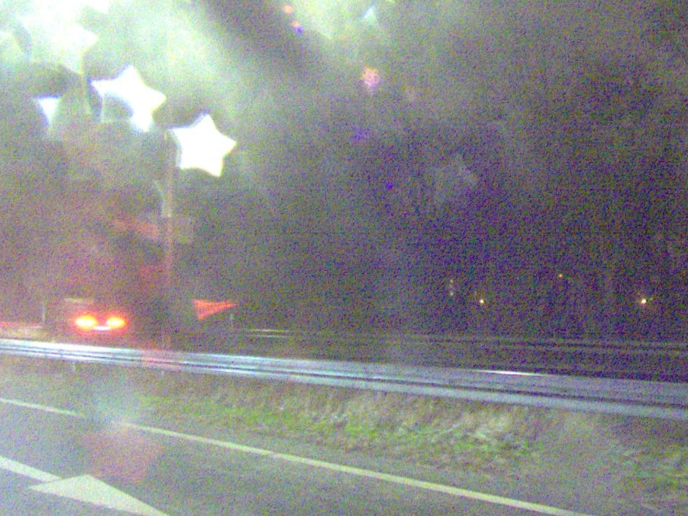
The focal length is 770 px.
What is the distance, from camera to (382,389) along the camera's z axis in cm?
830

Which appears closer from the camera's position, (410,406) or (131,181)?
(410,406)

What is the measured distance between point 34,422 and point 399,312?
21.3 m

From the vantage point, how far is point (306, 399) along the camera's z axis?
367 inches

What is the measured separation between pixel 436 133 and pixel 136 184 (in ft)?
79.4

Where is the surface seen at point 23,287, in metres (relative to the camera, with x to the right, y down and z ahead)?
(-20.99, 1.96, 54.74)

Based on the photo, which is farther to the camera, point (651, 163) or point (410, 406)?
point (651, 163)

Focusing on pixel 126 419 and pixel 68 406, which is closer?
pixel 126 419

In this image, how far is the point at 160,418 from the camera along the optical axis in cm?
978

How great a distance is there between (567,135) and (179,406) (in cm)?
1591

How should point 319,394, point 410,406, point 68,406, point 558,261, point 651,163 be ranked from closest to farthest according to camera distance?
point 410,406
point 319,394
point 68,406
point 651,163
point 558,261

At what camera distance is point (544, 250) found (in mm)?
23621

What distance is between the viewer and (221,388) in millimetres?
11080

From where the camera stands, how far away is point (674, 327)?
64.6 feet

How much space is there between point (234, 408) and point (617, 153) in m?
17.0

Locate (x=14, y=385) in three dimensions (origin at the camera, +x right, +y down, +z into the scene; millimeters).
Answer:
(-5701, 2183, 14402)

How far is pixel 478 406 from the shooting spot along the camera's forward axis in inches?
320

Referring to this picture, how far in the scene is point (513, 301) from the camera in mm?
25714

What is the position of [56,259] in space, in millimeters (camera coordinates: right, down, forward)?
(-16296, 134, 47155)

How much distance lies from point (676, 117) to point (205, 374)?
17278 mm

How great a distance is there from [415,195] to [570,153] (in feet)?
72.6

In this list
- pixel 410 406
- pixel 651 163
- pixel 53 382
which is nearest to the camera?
pixel 410 406

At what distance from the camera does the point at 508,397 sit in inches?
279
